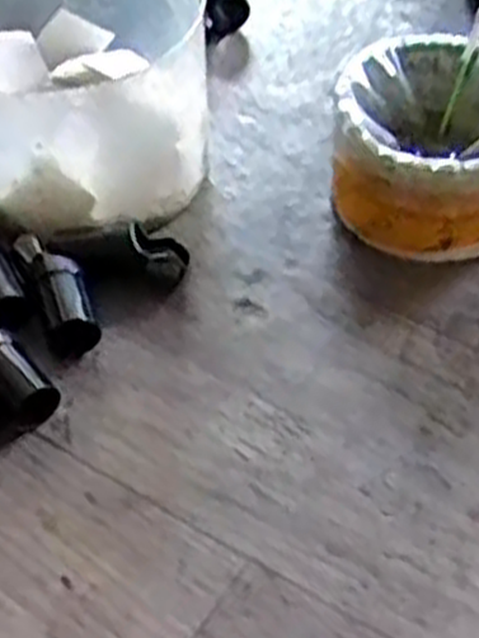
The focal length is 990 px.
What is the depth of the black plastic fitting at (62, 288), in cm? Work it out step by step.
Edges: (29, 234), (77, 358)
Real size: about 5.2 cm
Size in pixels = sqrt((77 - 29)^2 + (358 - 234)^2) = 133 px
Depth = focal length * real size / size in pixels = 990 * 5.2 / 133 = 38.7 cm
